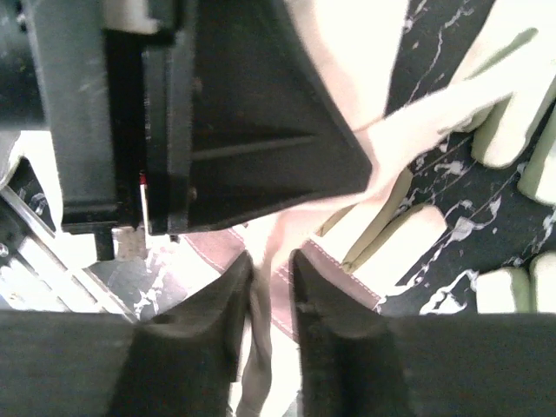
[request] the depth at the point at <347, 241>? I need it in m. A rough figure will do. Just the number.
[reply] 0.27
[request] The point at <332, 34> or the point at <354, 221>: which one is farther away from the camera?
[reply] point at <354, 221>
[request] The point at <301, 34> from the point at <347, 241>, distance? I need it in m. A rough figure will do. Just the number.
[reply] 0.20
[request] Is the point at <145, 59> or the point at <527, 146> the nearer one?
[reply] point at <145, 59>
